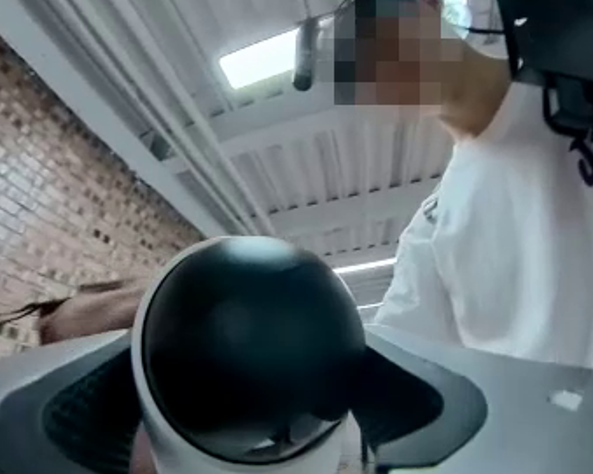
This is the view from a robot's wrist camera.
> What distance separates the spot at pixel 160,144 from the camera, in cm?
Around 185.2 centimetres
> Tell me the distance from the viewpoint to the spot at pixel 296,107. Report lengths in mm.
Around 1667 millimetres
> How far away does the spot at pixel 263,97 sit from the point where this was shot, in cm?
Around 180.3 centimetres
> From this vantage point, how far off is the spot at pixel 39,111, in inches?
Around 31.9 inches
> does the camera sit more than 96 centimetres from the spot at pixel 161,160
Yes
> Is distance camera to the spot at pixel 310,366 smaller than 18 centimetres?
Yes
